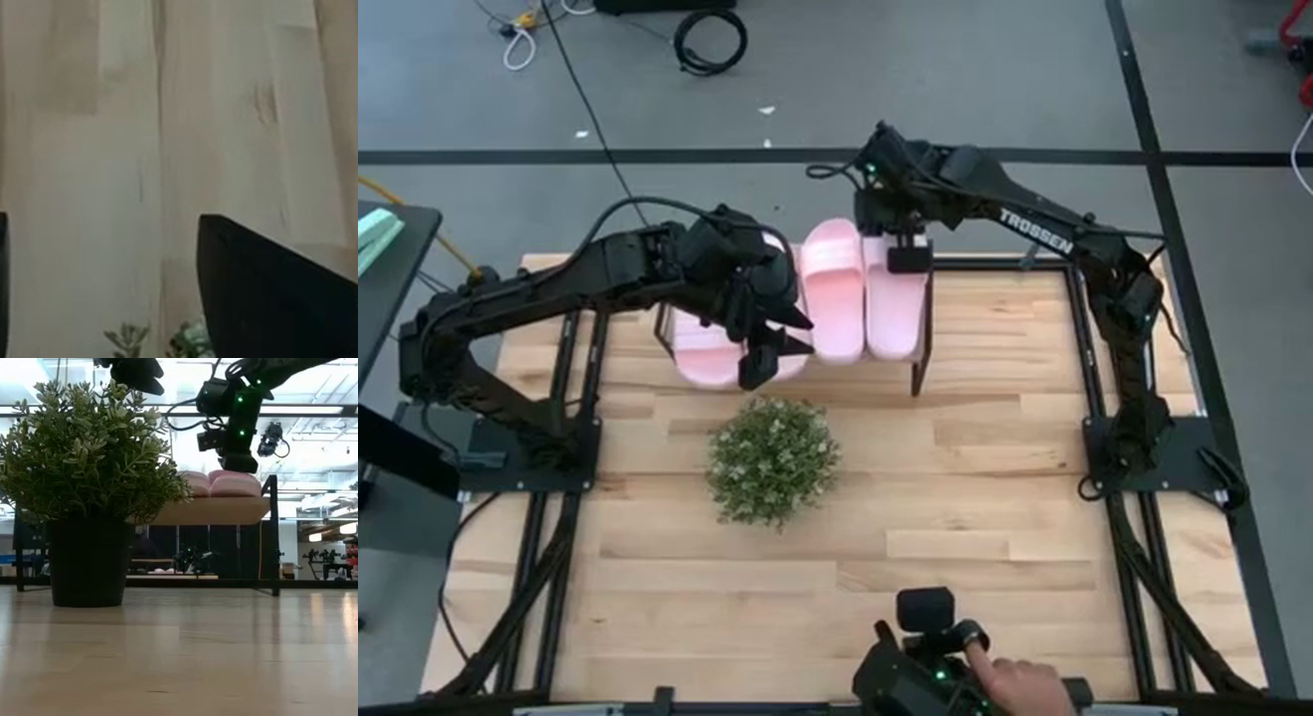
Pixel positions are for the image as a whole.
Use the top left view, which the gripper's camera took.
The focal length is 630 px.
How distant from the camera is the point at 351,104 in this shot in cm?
52.9

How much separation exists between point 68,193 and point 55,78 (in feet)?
0.306

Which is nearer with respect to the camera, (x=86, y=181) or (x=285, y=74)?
(x=86, y=181)

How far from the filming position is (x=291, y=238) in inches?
18.22

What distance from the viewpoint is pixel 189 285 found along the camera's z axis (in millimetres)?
427

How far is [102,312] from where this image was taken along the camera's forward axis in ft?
1.317

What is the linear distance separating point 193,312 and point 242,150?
12.9 centimetres

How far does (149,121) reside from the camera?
1.541 feet

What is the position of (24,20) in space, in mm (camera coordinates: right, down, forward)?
(-121, -124, 476)

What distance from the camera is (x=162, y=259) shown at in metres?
0.428

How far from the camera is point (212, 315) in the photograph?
0.103 m

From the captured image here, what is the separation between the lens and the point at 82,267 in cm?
40.9

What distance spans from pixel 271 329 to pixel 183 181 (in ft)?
1.226

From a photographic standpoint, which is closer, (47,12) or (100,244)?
(100,244)

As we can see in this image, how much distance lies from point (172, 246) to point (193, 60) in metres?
0.155

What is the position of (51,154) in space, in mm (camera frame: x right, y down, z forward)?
(-90, -17, 435)

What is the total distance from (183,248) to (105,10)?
0.664ft

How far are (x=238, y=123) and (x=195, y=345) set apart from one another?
261 millimetres

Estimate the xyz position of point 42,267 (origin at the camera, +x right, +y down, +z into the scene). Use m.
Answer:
(-0.088, 0.057, 0.400)

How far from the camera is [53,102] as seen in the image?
453mm
